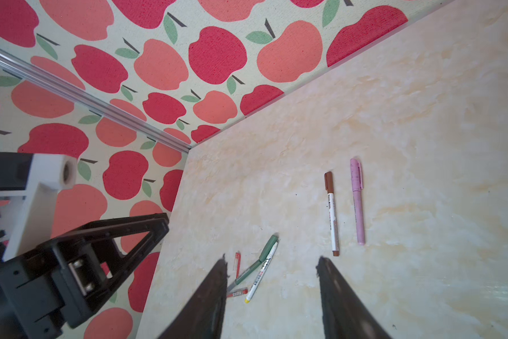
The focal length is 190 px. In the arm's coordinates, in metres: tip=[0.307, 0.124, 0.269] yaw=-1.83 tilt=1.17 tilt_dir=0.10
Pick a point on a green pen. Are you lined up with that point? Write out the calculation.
Green pen: pixel (268, 248)
Going straight down, the gripper lands at: (392, 282)
Error right in the picture ≈ -0.213 m
Error up in the picture ≈ 0.061 m
Picture right, in the arm's axes = (cos(yaw), sin(yaw)) = (cos(-1.83), sin(-1.83)) = (-0.256, -0.967)
Picture up, in the arm's axes = (-sin(yaw), cos(yaw)) = (0.967, -0.256)
Move = error right * picture right + error up * picture up = -0.213 * (-0.256, -0.967) + 0.061 * (0.967, -0.256) = (0.114, 0.190) m
New position = tip + move = (0.307, 0.124) + (0.114, 0.190) = (0.421, 0.314) m
Distance to move = sqrt(0.114^2 + 0.190^2) = 0.222 m
Lined up (within 0.02 m)? 0.222 >= 0.02, so no
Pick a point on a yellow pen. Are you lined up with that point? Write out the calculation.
Yellow pen: pixel (261, 271)
Going straight down, the gripper lands at: (392, 282)
Error right in the picture ≈ -0.235 m
Error up in the picture ≈ 0.023 m
Picture right, in the arm's axes = (cos(yaw), sin(yaw)) = (cos(-1.83), sin(-1.83)) = (-0.256, -0.967)
Picture up, in the arm's axes = (-sin(yaw), cos(yaw)) = (0.967, -0.256)
Move = error right * picture right + error up * picture up = -0.235 * (-0.256, -0.967) + 0.023 * (0.967, -0.256) = (0.082, 0.221) m
New position = tip + move = (0.307, 0.124) + (0.082, 0.221) = (0.389, 0.345) m
Distance to move = sqrt(0.082^2 + 0.221^2) = 0.236 m
Lined up (within 0.02 m)? 0.236 >= 0.02, so no
